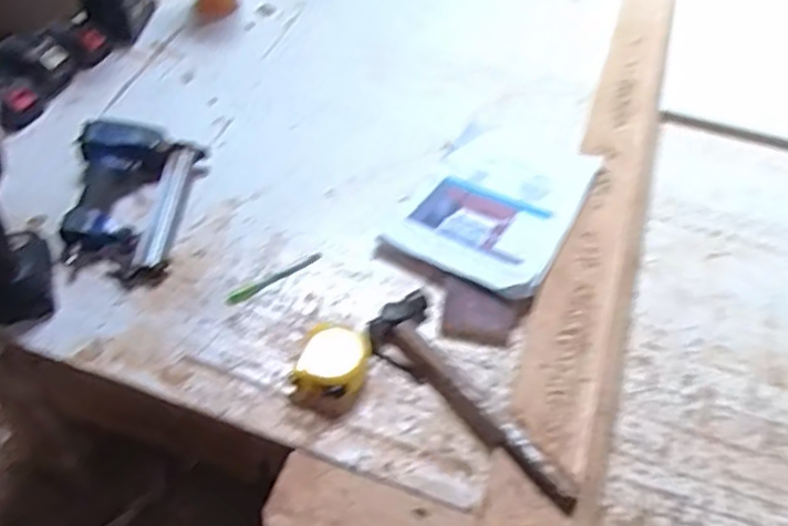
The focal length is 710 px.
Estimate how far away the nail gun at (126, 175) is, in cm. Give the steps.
Endpoints: (158, 127), (125, 282)
Actual size ≈ 20.3 cm
Apparent size = √((158 - 125)² + (282 - 127)²) = 158 px
Distance from the camera = focal length × actual size / apparent size = 710 × 20.3 / 158 = 91.2 cm
